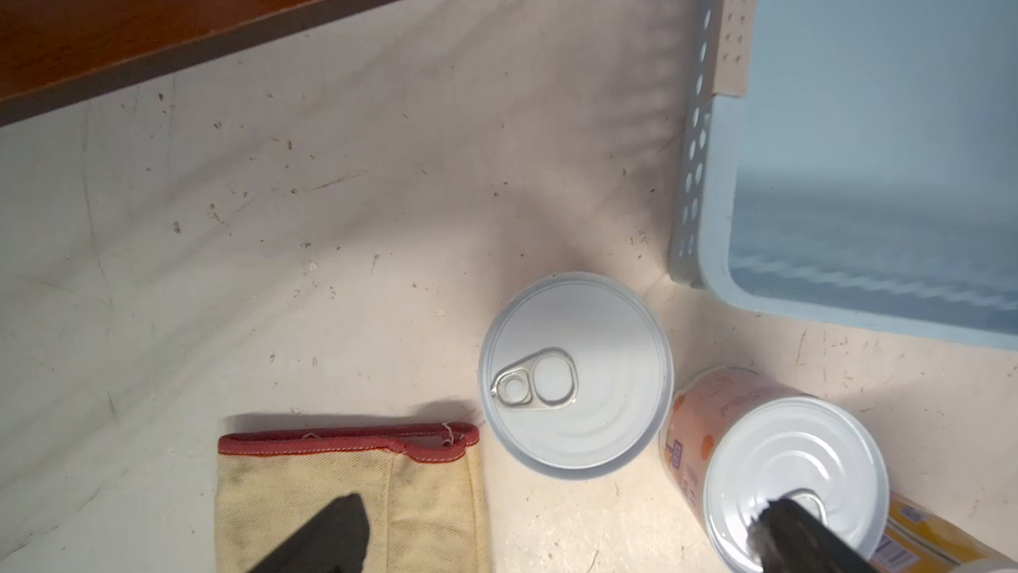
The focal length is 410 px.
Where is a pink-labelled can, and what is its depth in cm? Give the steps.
Pixel: (758, 442)
Endpoints: (697, 518), (858, 421)
Size in pixels = sqrt((858 - 697)^2 + (518 - 421)^2) = 188 px
Actual size ≈ 7.4 cm
Distance = focal length * actual size / size in pixels = 410 * 7.4 / 188 = 16.1 cm
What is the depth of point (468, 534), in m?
0.201
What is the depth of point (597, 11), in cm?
21.8
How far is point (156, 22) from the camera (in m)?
0.194
